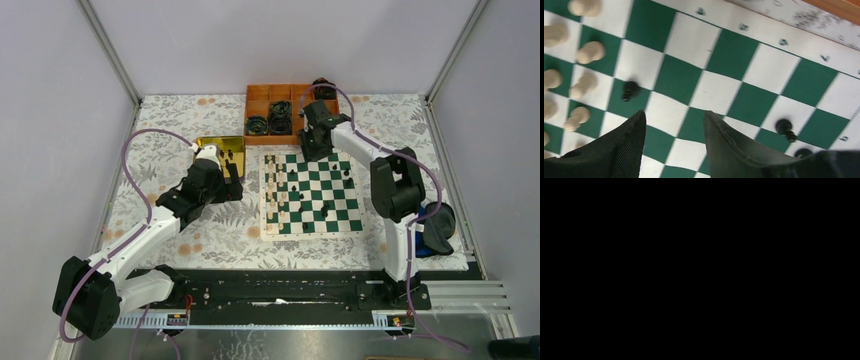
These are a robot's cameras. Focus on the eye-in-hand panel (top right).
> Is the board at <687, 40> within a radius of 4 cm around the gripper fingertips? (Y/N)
N
